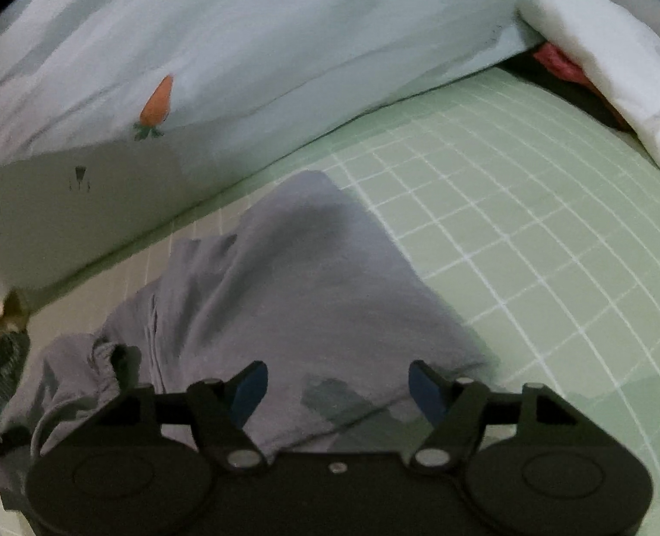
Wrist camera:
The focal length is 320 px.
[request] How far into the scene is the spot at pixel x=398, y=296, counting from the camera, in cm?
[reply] Roughly 20.0 cm from the viewpoint.
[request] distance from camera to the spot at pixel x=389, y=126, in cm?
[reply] Approximately 34.0 cm.
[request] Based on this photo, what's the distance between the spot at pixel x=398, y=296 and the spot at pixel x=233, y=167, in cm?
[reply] About 24.7 cm.
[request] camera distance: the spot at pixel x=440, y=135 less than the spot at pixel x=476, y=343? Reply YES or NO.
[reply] NO
